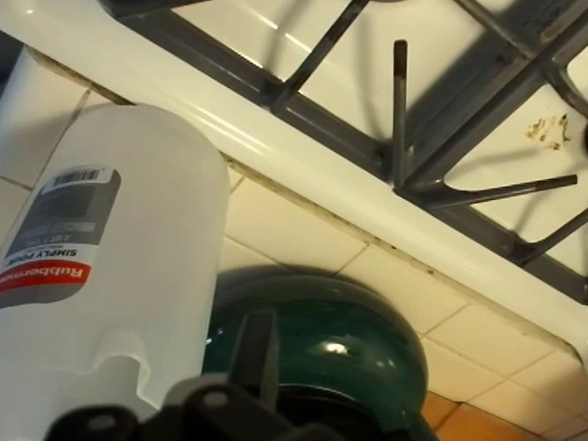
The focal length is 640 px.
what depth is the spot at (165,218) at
34.7 cm
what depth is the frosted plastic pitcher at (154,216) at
34.3 cm
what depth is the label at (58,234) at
31.6 cm
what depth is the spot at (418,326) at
55.7 cm
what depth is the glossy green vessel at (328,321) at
47.1 cm
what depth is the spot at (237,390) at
11.7 cm
